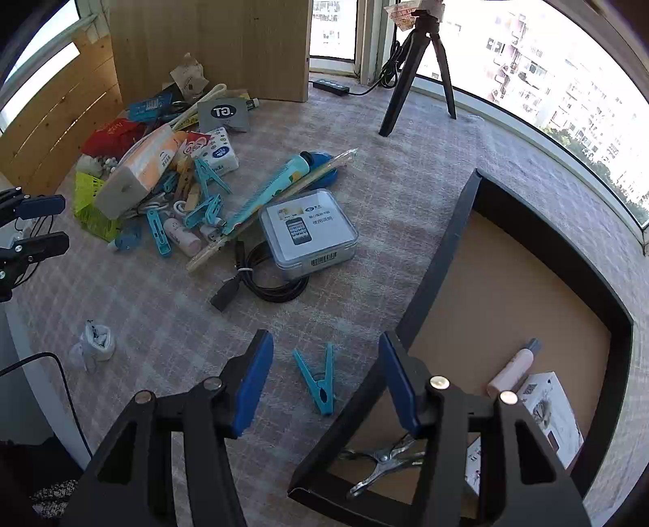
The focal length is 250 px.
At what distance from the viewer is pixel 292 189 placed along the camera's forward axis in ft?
0.74

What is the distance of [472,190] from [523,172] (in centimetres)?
20.6

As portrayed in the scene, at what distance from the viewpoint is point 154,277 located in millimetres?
215

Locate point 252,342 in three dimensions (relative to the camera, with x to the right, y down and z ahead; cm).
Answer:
(-3.2, 3.2, 10.4)

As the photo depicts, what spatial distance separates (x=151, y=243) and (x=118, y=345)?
0.395ft

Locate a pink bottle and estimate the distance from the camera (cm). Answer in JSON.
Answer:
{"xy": [511, 366], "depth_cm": 16.1}

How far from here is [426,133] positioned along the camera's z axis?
0.30 m

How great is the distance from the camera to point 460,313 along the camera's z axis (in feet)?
0.65

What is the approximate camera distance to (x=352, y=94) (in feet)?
1.06

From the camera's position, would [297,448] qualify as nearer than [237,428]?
No

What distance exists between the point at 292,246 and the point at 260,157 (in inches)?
6.22

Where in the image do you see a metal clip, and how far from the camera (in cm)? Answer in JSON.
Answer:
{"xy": [381, 462], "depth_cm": 12.9}

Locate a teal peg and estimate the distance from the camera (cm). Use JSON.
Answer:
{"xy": [319, 378], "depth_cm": 17.8}

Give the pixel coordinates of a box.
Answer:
(555, 409)

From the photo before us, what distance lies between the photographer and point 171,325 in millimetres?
196

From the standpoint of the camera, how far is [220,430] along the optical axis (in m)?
0.06

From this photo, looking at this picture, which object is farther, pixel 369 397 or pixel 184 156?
pixel 184 156

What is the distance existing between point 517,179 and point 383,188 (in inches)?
8.95

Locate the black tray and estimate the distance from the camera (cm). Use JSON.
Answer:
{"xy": [442, 260], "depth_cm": 16.8}

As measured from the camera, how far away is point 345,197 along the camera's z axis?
0.24 meters

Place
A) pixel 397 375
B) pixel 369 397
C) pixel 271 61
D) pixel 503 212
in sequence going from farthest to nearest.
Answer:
pixel 271 61
pixel 503 212
pixel 369 397
pixel 397 375

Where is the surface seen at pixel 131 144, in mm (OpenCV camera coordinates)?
(-320, -207, 277)

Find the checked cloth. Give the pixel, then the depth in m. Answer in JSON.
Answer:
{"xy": [379, 176], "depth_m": 0.260}
